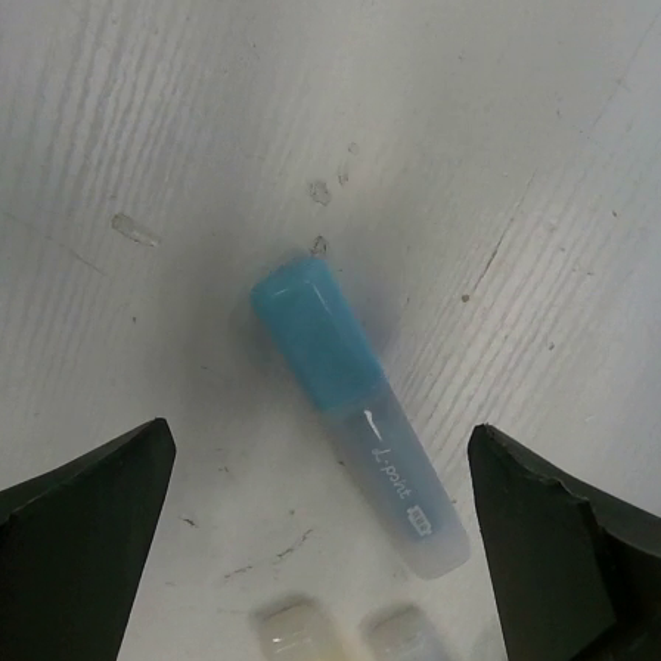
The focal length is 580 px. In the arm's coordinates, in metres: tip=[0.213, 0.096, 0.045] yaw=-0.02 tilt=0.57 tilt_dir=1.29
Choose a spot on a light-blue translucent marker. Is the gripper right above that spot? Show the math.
Light-blue translucent marker: pixel (365, 435)
Where the gripper would land: (310, 398)
Offset right in the picture ≈ 0.016 m
Offset up in the picture ≈ -0.014 m
Picture right, in the arm's axes = (cos(yaw), sin(yaw)) = (cos(-0.02), sin(-0.02)) = (1.000, -0.020)
Picture up, in the arm's axes = (-sin(yaw), cos(yaw)) = (0.020, 1.000)
Move = offset right * picture right + offset up * picture up = 0.016 * (1.000, -0.020) + (-0.014) * (0.020, 1.000) = (0.016, -0.014) m
Target = tip + move = (0.213, 0.096) + (0.016, -0.014) = (0.229, 0.082) m
Distance to move = sqrt(0.016^2 + (-0.014)^2) = 0.021 m
Lined up (within 0.02 m)? 0.021 >= 0.02, so no
